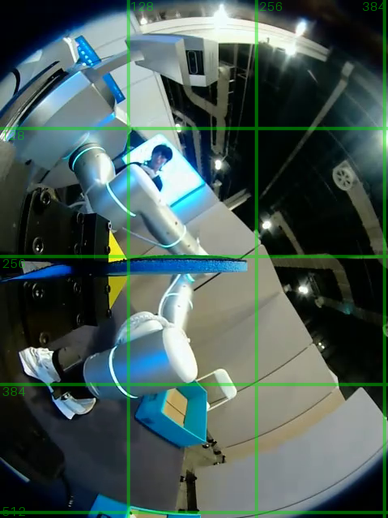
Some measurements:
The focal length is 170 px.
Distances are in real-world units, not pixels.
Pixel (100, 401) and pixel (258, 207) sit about 6.5 m from each other.
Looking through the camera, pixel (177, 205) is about 2.0 m away.
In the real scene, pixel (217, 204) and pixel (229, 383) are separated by 2.2 m, point to point.
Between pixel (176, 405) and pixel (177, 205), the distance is 2.0 m.
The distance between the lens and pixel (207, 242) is 1.9 m.
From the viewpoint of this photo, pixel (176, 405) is 0.6 m away.
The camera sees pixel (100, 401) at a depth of 0.4 m.
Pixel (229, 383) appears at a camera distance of 1.6 m.
